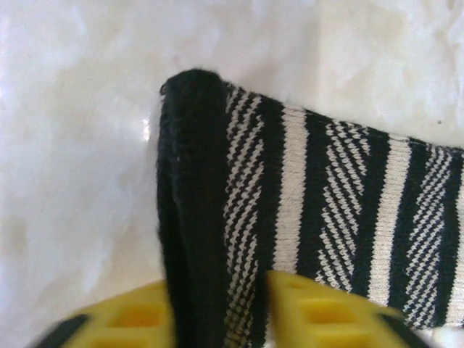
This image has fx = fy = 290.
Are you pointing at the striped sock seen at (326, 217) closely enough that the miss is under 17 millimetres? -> No.
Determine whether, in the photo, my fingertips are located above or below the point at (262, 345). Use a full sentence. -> In the photo, the fingertips are above the point at (262, 345).
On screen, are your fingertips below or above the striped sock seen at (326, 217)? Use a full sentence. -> In the photo, the fingertips are below the striped sock seen at (326, 217).
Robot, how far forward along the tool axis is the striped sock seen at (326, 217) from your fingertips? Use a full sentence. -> Moving straight along its axis, the tool tip reaches the level of the striped sock seen at (326, 217) after 2.0 centimetres.
